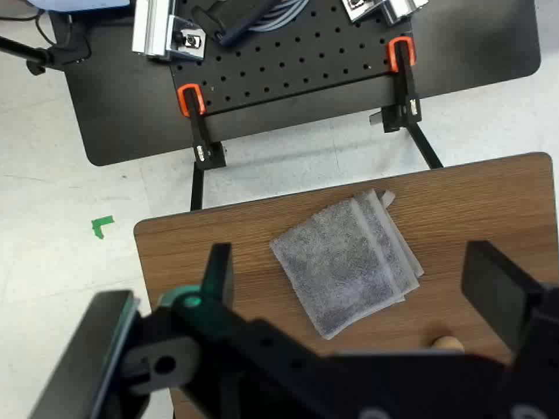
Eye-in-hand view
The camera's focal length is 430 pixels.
In this image, the depth of the black workbench located at x=471, y=52 is roughly 60.9 centimeters.
Out of the perforated plate located at x=289, y=64 and the surface at x=38, y=135, closest to the camera is the perforated plate located at x=289, y=64.
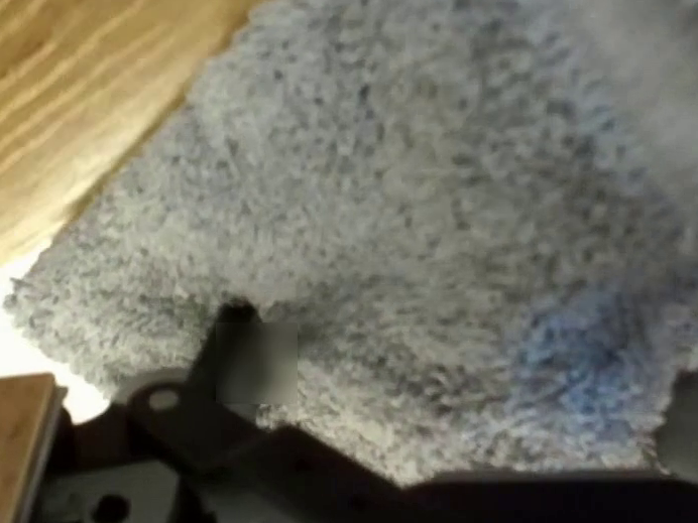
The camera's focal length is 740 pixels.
In this image, the depth of the surface at x=650, y=278 is roughly 12.0 centimeters.
Out of the surface at x=319, y=360 and the cloth located at x=406, y=155, closest to the camera is the cloth located at x=406, y=155.
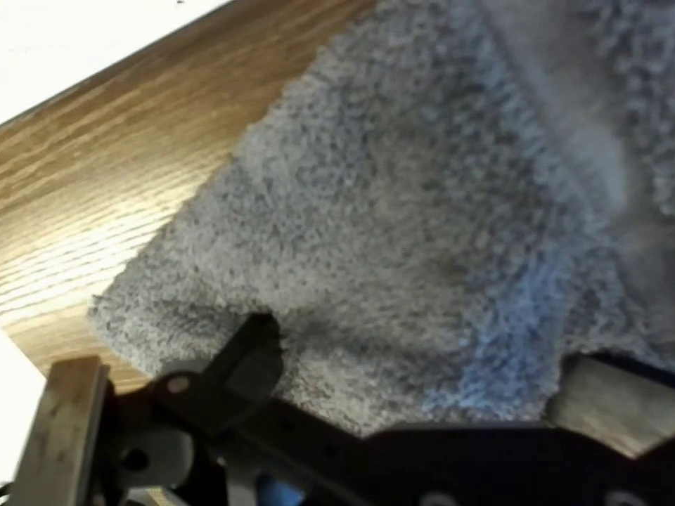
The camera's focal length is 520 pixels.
In this image, the depth of the cloth located at x=365, y=211 is roughly 11.7 centimeters.
Out of the surface at x=62, y=483 and the surface at x=482, y=216, closest to the camera is the surface at x=62, y=483.
